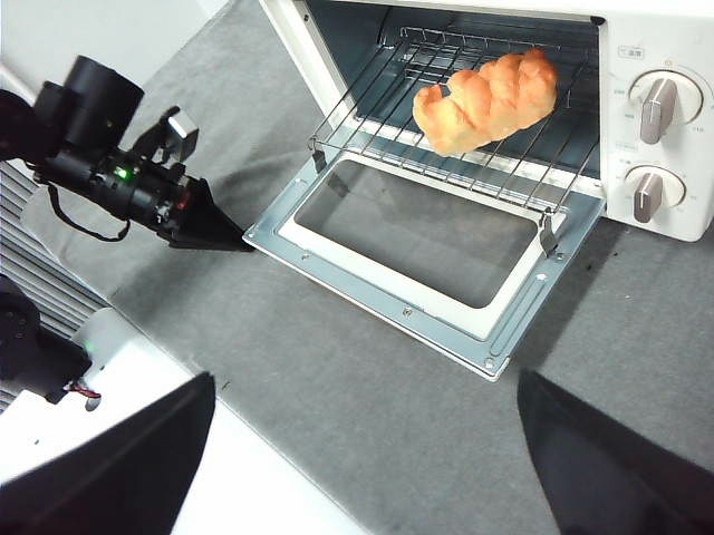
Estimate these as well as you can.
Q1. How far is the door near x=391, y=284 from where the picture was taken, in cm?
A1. 41.2 centimetres.

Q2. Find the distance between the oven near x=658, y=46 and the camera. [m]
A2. About 0.251 metres.

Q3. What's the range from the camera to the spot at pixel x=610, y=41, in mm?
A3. Maybe 266 millimetres.

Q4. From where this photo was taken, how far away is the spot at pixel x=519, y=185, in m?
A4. Looks like 0.423 metres.

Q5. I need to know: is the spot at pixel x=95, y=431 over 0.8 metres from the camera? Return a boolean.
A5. False

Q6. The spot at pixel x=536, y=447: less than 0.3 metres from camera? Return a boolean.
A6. True

